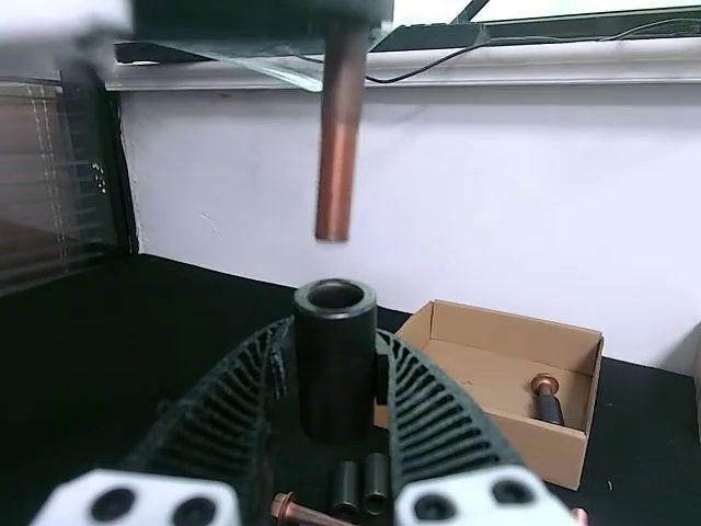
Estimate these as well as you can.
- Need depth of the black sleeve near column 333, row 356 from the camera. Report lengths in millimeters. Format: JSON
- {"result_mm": 116}
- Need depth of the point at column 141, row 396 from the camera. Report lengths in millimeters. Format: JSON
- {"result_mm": 414}
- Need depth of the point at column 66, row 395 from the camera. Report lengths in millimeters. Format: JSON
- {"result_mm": 421}
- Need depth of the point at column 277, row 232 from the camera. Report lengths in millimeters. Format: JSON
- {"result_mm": 619}
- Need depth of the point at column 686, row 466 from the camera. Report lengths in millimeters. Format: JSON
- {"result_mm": 319}
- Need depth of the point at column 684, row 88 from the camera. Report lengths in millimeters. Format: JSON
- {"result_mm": 391}
